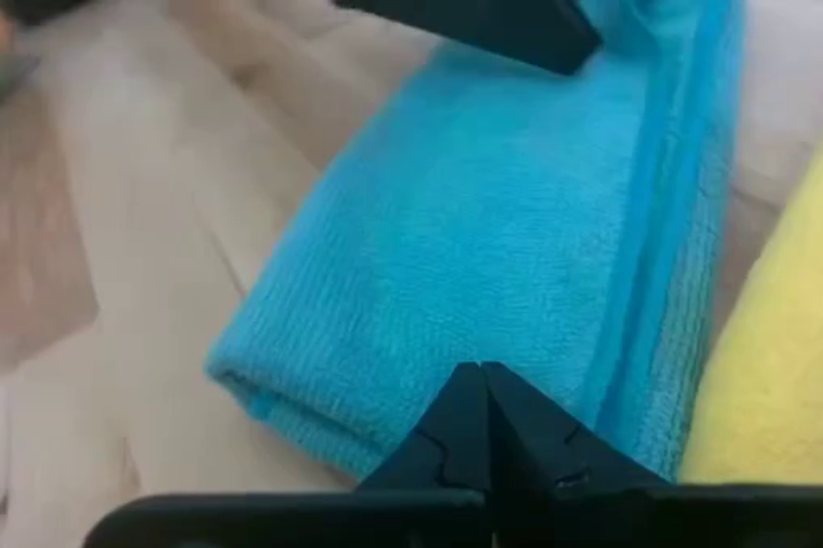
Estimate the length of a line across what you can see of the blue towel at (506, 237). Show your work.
Real span ≈ 10.8 cm
Edge pixels: (284, 236), (719, 238)
Span in the image = √((719 - 284)² + (238 - 236)²) = 435 px
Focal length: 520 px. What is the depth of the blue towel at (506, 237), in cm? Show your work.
Distance from the camera = focal length × real span / span in the image = 520 × 10.8 / 435 = 12.9 cm
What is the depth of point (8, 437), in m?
0.14
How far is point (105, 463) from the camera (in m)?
0.13
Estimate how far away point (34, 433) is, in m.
0.14
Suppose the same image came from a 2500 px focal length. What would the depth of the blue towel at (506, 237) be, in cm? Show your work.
Distance from the camera = focal length × real span / span in the image = 2500 × 10.8 / 435 = 62.1 cm
